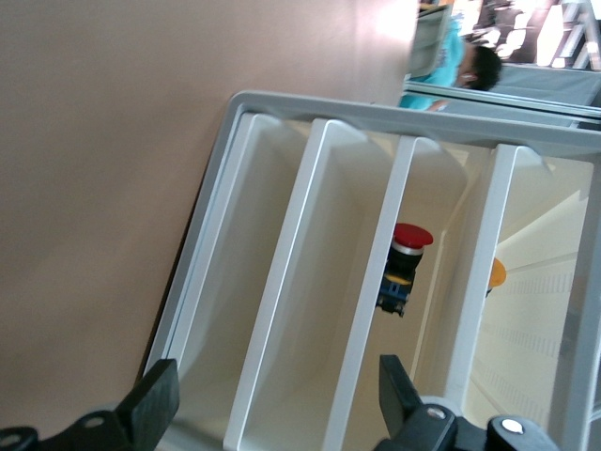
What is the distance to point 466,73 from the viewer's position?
1769 millimetres

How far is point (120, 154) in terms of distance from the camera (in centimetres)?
21.3

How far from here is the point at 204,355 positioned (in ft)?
0.981

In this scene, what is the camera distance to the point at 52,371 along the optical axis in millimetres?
205

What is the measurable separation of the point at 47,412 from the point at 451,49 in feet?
6.044

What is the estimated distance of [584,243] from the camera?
235mm

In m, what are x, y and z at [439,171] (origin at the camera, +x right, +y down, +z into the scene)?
(0.117, -0.050, 0.312)

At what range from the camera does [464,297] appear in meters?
0.230

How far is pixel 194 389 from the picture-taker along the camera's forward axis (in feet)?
0.964

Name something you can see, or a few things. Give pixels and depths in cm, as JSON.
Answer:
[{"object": "red-capped button", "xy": [406, 269], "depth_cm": 31.6}]

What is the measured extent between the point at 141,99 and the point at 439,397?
0.252 metres

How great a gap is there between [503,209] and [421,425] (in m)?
0.181

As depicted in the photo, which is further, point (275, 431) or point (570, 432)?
point (275, 431)

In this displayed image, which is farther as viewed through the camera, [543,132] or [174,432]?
[174,432]

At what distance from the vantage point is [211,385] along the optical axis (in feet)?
1.038

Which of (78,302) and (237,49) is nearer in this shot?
(78,302)

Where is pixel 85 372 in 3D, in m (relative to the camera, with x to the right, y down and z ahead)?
(-0.137, 0.090, 0.228)

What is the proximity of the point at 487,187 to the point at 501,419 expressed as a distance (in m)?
0.182
